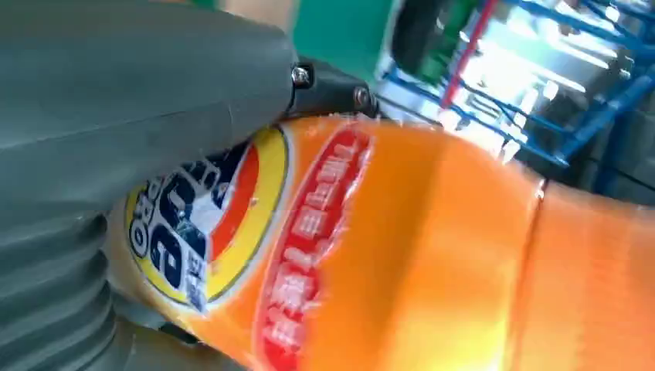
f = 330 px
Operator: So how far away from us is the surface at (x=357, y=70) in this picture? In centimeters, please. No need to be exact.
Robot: About 81 centimetres.
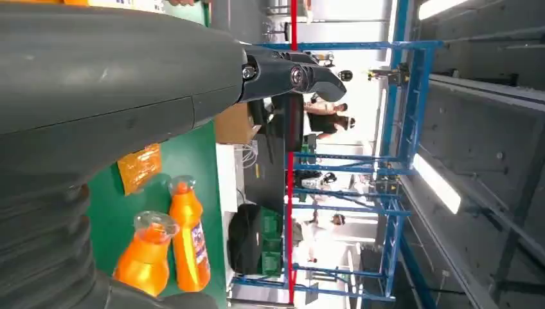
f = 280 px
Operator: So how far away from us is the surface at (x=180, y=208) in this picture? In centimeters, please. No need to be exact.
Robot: About 61 centimetres.
